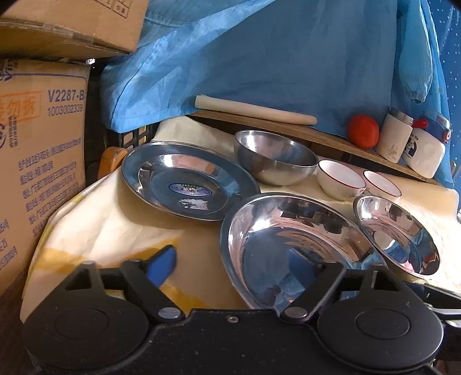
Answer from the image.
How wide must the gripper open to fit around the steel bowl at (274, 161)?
To grasp the steel bowl at (274, 161), the gripper must open about 11.0 cm.
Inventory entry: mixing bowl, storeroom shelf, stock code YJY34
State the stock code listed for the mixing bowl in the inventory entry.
The stock code listed for the mixing bowl is YJY34.
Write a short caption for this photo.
Robot gripper facing shiny metal dishes
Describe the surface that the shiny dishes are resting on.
They are on a surface covered with a cream cloth that has yellowish patches.
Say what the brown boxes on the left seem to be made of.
Corrugated cardboard
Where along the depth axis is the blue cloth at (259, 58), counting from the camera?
Along the camera's viewing axis, the blue cloth at (259, 58) is 32.4 cm out.
